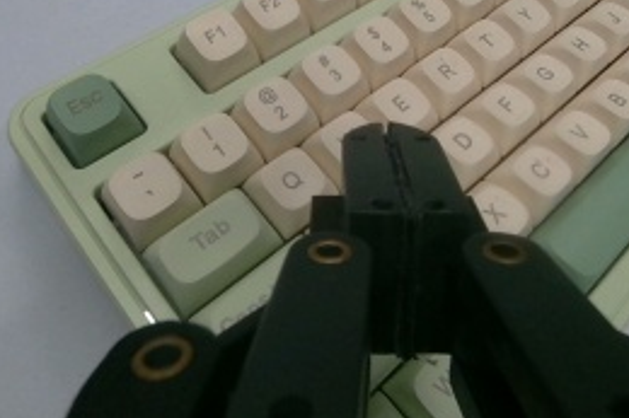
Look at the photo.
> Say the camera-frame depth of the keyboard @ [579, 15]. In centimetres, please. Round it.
18 cm
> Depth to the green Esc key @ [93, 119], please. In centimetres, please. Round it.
13 cm
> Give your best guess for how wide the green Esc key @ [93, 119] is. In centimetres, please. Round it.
2 cm
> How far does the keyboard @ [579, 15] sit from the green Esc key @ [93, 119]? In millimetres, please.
156 mm
